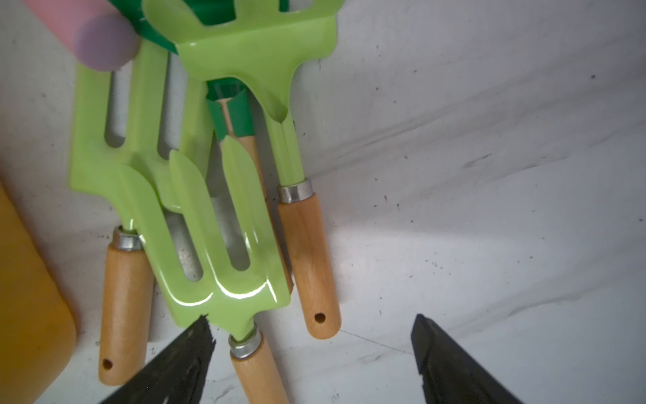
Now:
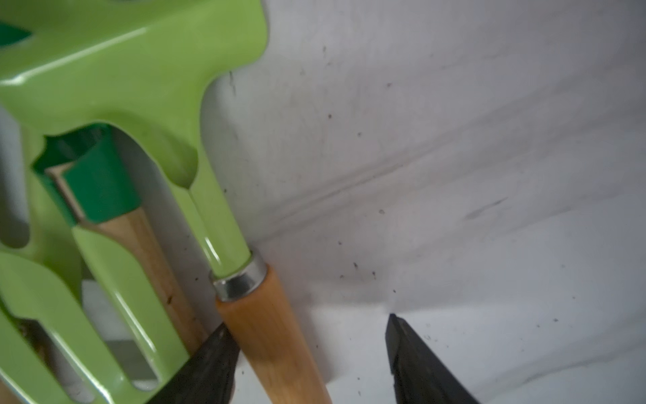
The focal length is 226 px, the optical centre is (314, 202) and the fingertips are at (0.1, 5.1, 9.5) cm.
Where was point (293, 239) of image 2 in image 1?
[344, 173]
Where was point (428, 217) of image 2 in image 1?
[437, 164]
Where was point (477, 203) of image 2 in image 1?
[472, 156]
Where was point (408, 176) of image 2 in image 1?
[425, 132]
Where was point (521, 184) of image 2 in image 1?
[503, 143]
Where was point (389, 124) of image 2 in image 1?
[414, 95]
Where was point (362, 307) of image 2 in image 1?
[388, 233]
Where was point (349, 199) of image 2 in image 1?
[385, 146]
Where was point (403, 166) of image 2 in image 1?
[422, 125]
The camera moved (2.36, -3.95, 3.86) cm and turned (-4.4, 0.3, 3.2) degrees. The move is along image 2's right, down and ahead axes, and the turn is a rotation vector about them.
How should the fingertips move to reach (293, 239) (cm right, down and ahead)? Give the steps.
In image 1: (344, 173)
Lens distortion: small
With the camera's turn undone = (344, 173) rotated by (4.4, -0.3, -3.2) degrees = (341, 154)
Parallax in y = 154 - 239 = -85 px
Pixels from centre = 154 - 202 = -48 px
Depth = (focal length × move down - pixels from centre × move ahead) / parallax = (226 × (-3.95) - (-48) × 3.86) / (-85) = (-892.7 - (-185.28)) / (-85) = -707.42 / (-85) = 8.3 cm
Right of the camera = (x - centre x) × depth / focal length = (293 - 314) × 8.3 / 226 = -0.8 cm
Down from the camera = (y - centre y) × depth / focal length = (239 - 202) × 8.3 / 226 = 1.4 cm
Offset = (right, down, depth) - fingertips = (-0.8, 1.4, 8.3) - (0.1, 5.1, 9.5) = (-0.9, -3.7, -1.2) cm
Between the fingers? no
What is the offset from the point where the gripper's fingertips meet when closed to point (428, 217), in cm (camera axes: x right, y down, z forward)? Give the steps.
In image 1: (437, 164)
Lens distortion: small
With the camera's turn undone = (437, 164) rotated by (4.4, -0.3, -3.2) degrees = (435, 139)
Parallax in y = 139 - 217 = -78 px
Pixels from centre = 139 - 202 = -63 px
Depth = (focal length × move down - pixels from centre × move ahead) / parallax = (226 × (-3.95) - (-63) × 3.86) / (-78) = (-892.7 - (-243.18)) / (-78) = -649.52 / (-78) = 8.3 cm
Right of the camera = (x - centre x) × depth / focal length = (428 - 314) × 8.3 / 226 = 4.2 cm
Down from the camera = (y - centre y) × depth / focal length = (217 - 202) × 8.3 / 226 = 0.6 cm
Offset = (right, down, depth) - fingertips = (4.2, 0.6, 8.3) - (0.1, 5.1, 9.5) = (4.1, -4.5, -1.2) cm
Between the fingers? no
